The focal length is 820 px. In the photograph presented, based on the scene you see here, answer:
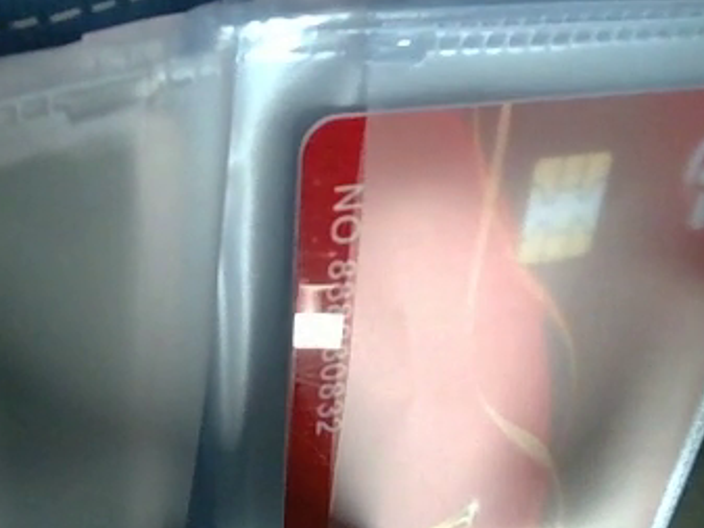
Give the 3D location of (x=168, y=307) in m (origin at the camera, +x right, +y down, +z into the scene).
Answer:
(-0.016, 0.004, 0.069)

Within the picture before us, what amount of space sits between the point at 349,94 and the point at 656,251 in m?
0.042

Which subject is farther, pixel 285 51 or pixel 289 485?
pixel 289 485

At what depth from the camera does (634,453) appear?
4.22 inches

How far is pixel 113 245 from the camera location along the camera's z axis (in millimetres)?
63

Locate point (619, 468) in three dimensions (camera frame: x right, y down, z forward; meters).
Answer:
(0.034, 0.026, 0.107)

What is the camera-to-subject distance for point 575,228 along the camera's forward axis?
0.083m

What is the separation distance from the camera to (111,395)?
0.228 ft

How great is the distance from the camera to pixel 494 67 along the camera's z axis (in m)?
0.070

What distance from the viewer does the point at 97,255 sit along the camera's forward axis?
2.48 inches

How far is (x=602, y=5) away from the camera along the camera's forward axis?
0.072 metres

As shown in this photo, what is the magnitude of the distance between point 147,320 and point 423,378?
0.030m

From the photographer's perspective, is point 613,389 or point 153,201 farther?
point 613,389

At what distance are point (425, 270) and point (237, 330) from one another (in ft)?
0.060

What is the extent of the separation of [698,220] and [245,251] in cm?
5.0

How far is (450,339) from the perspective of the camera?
3.25 inches

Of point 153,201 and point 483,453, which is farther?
point 483,453

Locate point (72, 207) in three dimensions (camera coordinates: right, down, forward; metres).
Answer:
(-0.021, -0.004, 0.060)

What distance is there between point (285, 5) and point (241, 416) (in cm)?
3.8

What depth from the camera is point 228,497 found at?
8.2 centimetres

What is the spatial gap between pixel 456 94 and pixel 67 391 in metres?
0.041
